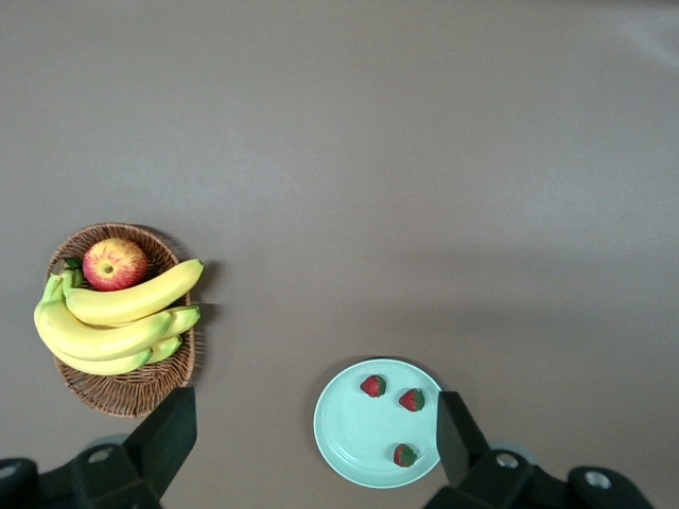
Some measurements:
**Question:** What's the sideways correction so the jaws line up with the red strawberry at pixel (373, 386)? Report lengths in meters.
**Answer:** right: 0.054 m

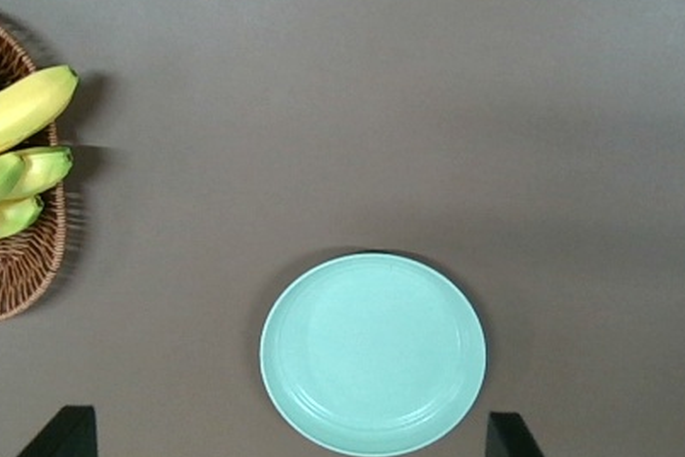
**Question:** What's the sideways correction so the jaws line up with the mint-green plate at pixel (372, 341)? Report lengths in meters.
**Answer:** right: 0.044 m

